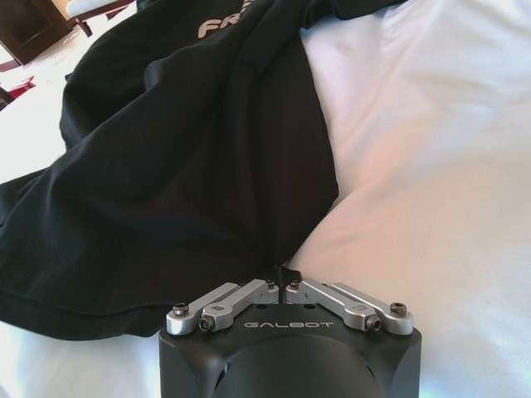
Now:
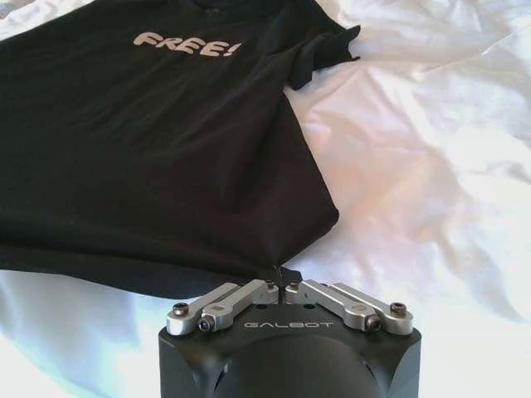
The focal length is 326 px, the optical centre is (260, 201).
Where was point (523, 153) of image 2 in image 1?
out of view
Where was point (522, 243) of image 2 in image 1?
out of view
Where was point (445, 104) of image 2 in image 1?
out of view
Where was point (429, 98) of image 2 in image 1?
out of view
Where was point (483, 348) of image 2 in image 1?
out of view
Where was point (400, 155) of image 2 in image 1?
out of view
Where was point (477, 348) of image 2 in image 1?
out of view
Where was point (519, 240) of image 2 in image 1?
out of view
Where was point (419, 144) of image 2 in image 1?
out of view
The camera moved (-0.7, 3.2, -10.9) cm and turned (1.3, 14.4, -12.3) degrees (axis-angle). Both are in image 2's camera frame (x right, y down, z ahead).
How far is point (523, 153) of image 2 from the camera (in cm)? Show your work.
Same point in image 1: out of view, so can't triangulate
Estimated depth ≈ 31.2 cm
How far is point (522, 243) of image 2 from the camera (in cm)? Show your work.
Same point in image 1: out of view, so can't triangulate
Estimated depth ≈ 24.5 cm
